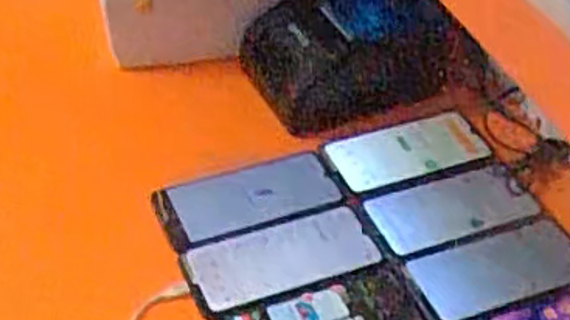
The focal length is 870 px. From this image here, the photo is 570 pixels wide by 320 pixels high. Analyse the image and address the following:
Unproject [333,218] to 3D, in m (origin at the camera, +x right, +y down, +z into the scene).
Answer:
(0.042, 0.051, 0.765)

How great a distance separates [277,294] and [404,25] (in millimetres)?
307

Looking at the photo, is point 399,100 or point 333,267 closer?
point 333,267

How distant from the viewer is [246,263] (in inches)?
28.68

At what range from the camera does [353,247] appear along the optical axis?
75.2 centimetres

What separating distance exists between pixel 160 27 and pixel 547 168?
43.9 cm

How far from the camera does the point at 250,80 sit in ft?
3.117

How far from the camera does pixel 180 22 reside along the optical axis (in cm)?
95.6

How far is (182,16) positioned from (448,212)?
1.205 feet

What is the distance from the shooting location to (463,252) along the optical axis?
76.2 centimetres

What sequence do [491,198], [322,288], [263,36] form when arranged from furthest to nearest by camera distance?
[263,36] → [491,198] → [322,288]

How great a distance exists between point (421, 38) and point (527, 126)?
14.7 centimetres

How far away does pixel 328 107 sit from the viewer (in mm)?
963

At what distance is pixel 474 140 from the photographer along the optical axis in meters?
0.856

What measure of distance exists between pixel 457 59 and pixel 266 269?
0.999 feet

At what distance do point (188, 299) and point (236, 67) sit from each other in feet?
1.060

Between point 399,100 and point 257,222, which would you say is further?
point 399,100

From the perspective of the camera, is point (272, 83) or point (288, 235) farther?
point (272, 83)

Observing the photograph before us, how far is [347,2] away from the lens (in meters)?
0.839

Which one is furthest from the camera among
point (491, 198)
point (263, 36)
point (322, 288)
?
point (263, 36)

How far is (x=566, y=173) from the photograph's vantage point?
0.832 meters

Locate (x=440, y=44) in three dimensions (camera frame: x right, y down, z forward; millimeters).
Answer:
(152, -113, 867)

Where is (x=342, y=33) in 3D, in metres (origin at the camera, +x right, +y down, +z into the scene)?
(0.057, -0.125, 0.873)
